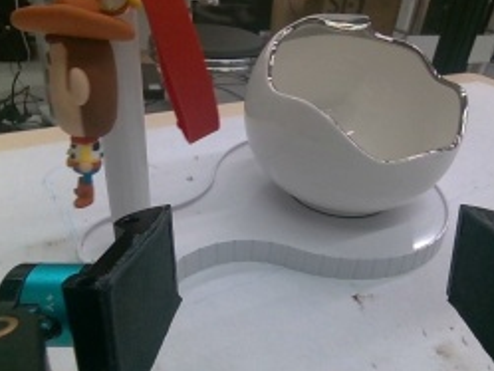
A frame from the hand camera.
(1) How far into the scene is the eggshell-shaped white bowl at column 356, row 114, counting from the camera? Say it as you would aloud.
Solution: thirty-three centimetres
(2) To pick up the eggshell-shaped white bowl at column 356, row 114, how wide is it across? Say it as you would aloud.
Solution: twelve centimetres
